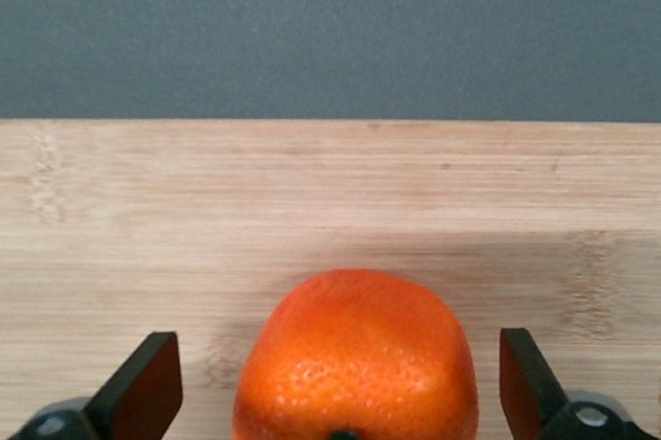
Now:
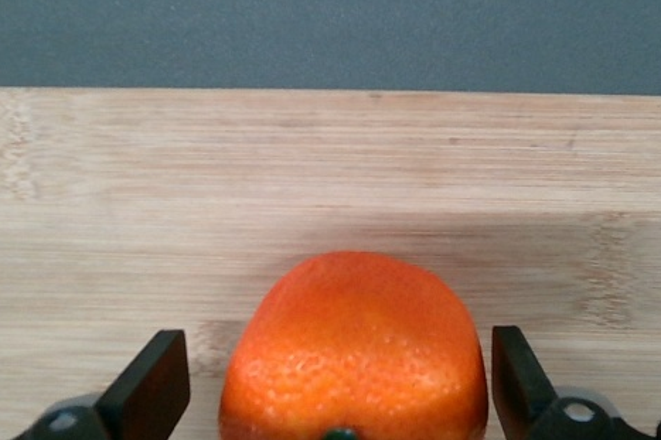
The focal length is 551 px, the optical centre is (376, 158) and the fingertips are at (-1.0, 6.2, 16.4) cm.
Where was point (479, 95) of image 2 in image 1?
[469, 123]
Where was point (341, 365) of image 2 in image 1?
[343, 372]
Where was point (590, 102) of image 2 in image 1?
[571, 130]
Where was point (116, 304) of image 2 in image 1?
[134, 320]
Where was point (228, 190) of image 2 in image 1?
[238, 213]
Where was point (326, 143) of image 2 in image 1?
[328, 169]
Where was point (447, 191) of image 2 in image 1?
[441, 213]
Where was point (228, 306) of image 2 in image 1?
[238, 321]
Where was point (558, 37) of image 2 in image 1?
[542, 68]
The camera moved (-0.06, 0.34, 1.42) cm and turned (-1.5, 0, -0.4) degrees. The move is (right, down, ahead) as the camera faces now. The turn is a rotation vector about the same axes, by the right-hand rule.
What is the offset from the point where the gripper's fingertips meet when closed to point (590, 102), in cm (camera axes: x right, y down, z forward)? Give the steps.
In image 1: (571, 130)
Lens distortion: small, but the shift is too small to rely on once the turn is undone
Estimated depth: about 16.5 cm
Right of the camera = (x - centre x) * depth / focal length = (590 - 376) * 16.5 / 551 = 6.4 cm
Down from the camera = (y - centre y) * depth / focal length = (102 - 158) * 16.5 / 551 = -1.7 cm
Offset = (right, down, depth) - fingertips = (6.4, -1.7, 16.5) - (-1.0, 6.2, 16.4) = (7.4, -7.9, 0.1) cm
If I closed now, would that point be between the fingertips? no
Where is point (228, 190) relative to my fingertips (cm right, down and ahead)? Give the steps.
In image 1: (238, 213)
Lens distortion: small
With the camera's turn undone = (238, 213) rotated by (1.5, 0, 0.4) degrees = (238, 198)
Disparity in x = 238 - 228 = 10 px
Pixels from centre = 238 - 376 = -138 px
Depth = (focal length * move right - pixels from centre * move ahead) / disparity = (551 * (-0.06) - (-138) * 1.42) / 10 = (-33.06 - (-195.96)) / 10 = 162.9 / 10 = 16.3 cm
Right of the camera = (x - centre x) * depth / focal length = (228 - 376) * 16.3 / 551 = -4.4 cm
Down from the camera = (y - centre y) * depth / focal length = (190 - 158) * 16.3 / 551 = 0.9 cm
Offset = (right, down, depth) - fingertips = (-4.4, 0.9, 16.3) - (-1.0, 6.2, 16.4) = (-3.4, -5.3, -0.1) cm
If I closed now, would that point be between the fingertips? no
